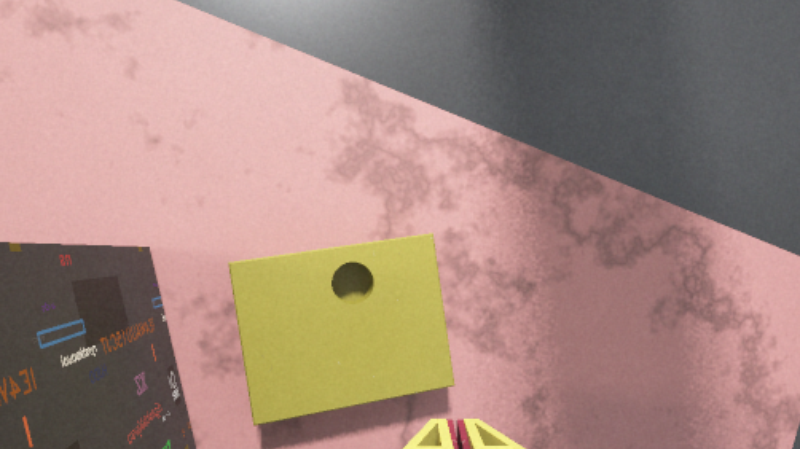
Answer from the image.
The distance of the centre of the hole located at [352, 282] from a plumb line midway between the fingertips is 4.4 centimeters.
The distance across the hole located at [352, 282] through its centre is 1.3 centimeters.
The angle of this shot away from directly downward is 10°.
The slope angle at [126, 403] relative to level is 90°.
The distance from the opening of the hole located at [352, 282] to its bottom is 1.0 centimeters.
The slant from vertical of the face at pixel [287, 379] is 90°.
